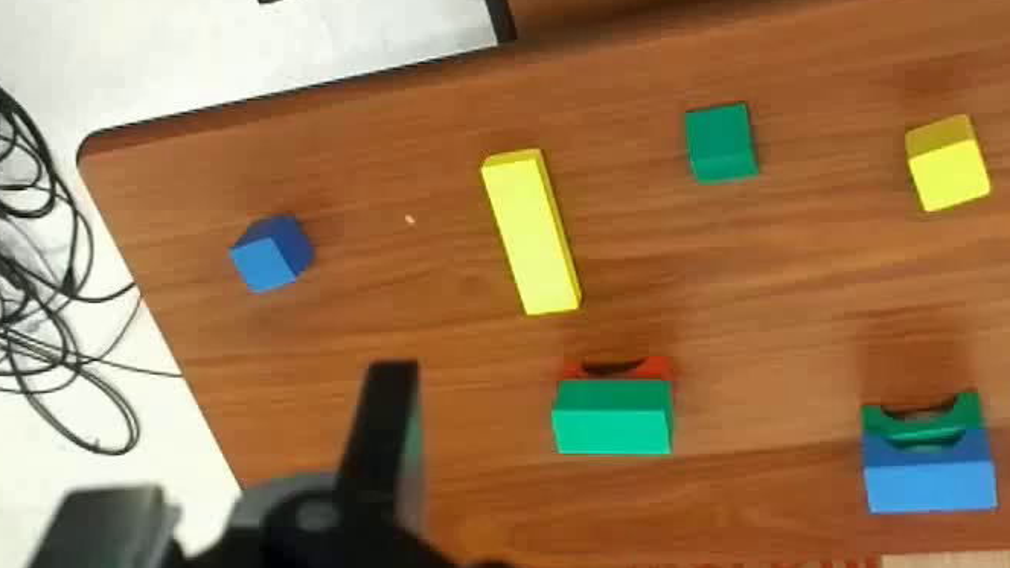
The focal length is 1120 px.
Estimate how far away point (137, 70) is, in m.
1.508
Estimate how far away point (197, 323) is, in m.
0.691
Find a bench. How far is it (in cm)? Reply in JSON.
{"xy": [783, 288], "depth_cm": 58.8}
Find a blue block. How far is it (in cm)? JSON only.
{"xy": [270, 253], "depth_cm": 61.0}
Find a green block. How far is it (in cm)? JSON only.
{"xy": [611, 419], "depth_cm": 59.7}
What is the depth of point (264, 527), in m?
0.112
